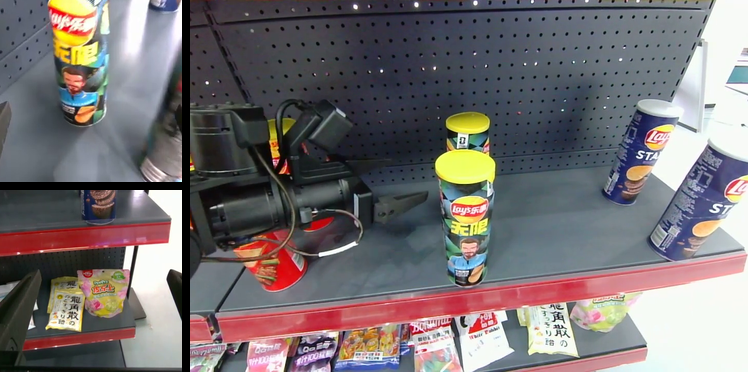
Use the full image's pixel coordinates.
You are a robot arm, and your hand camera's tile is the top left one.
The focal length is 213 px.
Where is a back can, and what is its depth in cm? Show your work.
Position in the image: (80, 64)
Edge pixels: (55, 63), (108, 62)
Size in the image = √((108 - 55)² + (63 - 62)²) = 53 px
Actual size ≈ 5.7 cm
Depth = focal length × actual size / size in the image = 213 × 5.7 / 53 = 22.9 cm
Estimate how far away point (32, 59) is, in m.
0.36
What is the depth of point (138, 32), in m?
0.42
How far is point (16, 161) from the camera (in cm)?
26.5
